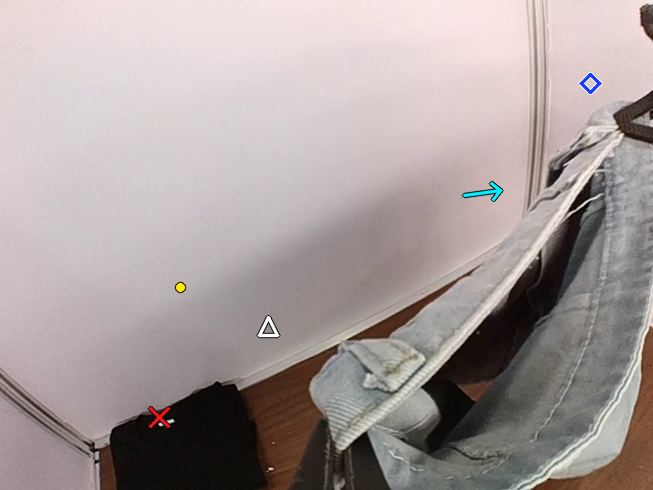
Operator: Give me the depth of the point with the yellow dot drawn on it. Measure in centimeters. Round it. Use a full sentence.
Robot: The range from the camera to the point with the yellow dot drawn on it is 49 cm.
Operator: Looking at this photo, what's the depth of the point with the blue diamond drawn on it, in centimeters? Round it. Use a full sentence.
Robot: The estimated depth of the point with the blue diamond drawn on it from the camera is 48 cm.
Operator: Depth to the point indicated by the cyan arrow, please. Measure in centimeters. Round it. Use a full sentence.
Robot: The point indicated by the cyan arrow has a depth from the camera of 71 cm.
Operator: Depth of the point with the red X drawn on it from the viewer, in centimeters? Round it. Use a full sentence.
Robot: The point with the red X drawn on it appears at a camera distance of 55 cm.
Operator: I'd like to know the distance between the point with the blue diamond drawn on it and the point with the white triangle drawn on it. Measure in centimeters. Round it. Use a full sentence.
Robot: From the point with the blue diamond drawn on it to the point with the white triangle drawn on it it is 78 cm.
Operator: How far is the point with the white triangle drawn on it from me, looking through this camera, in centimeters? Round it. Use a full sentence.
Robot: The point with the white triangle drawn on it sits 61 cm from the camera.
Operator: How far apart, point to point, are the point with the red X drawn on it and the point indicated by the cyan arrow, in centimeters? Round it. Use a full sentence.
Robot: The distance separating the point with the red X drawn on it and the point indicated by the cyan arrow is roughly 86 cm.
